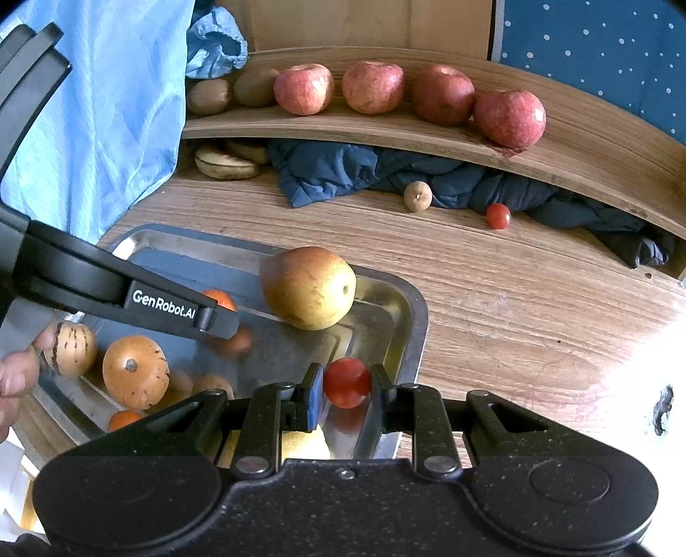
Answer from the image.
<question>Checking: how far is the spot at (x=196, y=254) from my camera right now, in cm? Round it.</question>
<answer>26 cm or so.</answer>
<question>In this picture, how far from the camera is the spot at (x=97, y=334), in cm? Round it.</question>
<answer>I'd say 22 cm.</answer>
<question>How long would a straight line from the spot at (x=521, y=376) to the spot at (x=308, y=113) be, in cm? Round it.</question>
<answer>About 31 cm, straight-line.</answer>
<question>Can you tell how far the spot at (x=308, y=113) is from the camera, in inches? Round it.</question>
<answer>Roughly 12 in.</answer>
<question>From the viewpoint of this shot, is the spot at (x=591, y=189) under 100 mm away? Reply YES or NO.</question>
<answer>NO</answer>
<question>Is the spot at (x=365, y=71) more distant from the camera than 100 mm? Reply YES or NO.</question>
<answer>YES</answer>
